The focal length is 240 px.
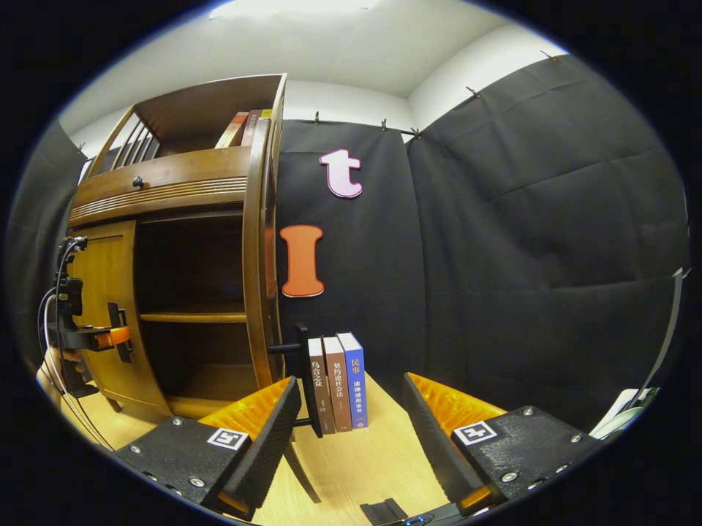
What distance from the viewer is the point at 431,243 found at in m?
1.07

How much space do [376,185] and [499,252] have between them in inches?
26.85

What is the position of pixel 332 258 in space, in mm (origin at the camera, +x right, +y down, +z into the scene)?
(-82, -24, 1029)

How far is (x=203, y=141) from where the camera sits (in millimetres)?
756

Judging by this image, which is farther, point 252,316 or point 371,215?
point 371,215

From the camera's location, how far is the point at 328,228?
1040 mm

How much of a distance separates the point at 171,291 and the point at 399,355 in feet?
3.38

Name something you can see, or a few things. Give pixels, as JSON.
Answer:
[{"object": "wooden floor", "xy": [369, 460]}]

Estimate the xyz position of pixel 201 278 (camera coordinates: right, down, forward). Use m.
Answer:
(-0.540, 0.062, 0.726)

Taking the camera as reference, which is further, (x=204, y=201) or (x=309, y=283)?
(x=309, y=283)

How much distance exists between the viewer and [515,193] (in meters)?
0.65

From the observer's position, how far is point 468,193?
869mm

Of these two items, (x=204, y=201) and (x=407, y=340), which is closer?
(x=204, y=201)

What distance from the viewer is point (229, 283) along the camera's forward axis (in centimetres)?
75.3

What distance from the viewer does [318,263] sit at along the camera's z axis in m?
1.01

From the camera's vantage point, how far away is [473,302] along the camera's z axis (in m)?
0.83

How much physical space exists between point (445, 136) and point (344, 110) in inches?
51.51

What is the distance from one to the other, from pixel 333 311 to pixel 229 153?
2.659ft
